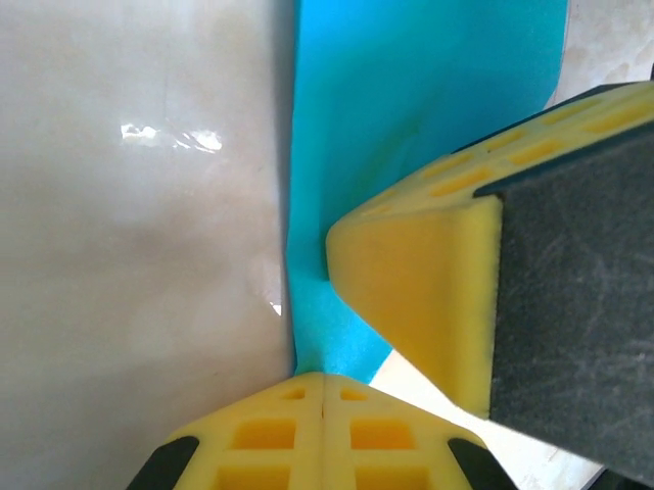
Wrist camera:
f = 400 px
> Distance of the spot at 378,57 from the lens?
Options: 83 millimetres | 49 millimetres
83 millimetres
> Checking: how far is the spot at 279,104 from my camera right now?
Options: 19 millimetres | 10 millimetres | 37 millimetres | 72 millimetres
72 millimetres
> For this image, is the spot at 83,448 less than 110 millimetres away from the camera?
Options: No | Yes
Yes
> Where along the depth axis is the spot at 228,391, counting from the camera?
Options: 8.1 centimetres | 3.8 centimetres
8.1 centimetres
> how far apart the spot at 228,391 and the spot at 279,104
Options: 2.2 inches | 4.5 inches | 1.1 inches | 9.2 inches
2.2 inches
